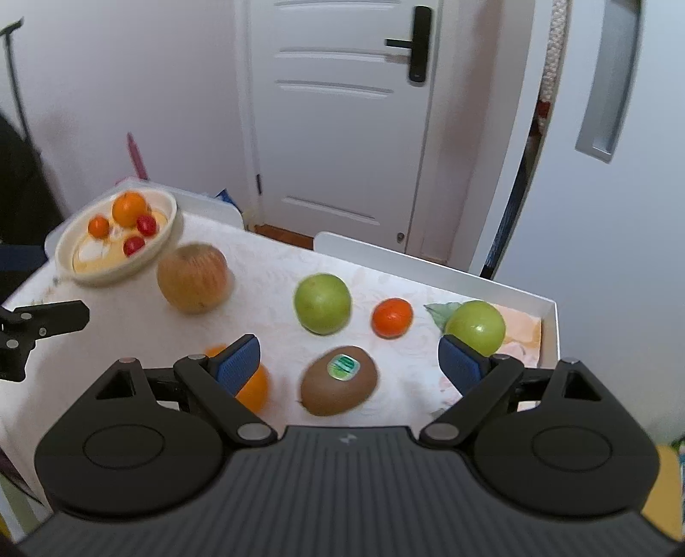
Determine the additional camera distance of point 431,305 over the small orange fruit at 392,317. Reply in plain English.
That's about 1.7 inches.
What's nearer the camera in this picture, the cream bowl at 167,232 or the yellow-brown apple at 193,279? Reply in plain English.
That's the yellow-brown apple.
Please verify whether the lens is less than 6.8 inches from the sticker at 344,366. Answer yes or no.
no
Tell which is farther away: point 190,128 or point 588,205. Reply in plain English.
Point 190,128 is the farther one.
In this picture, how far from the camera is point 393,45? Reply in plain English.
Depth: 33.8 inches.
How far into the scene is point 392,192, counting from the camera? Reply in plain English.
Close to 50.0 inches.
